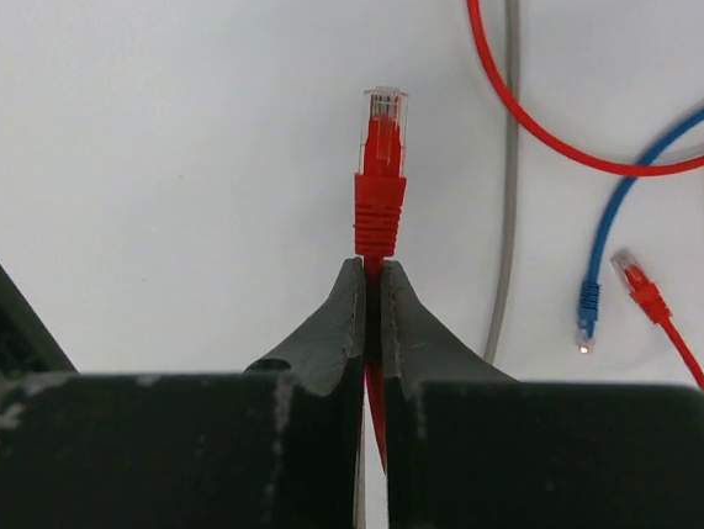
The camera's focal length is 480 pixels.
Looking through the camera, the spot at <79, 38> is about 231 millimetres away.
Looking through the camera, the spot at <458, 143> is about 255 millimetres away.
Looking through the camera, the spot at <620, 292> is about 284 millimetres away.
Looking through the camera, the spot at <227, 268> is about 263 millimetres away.
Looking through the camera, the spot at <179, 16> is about 232 millimetres away.
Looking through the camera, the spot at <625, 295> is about 284 millimetres away.
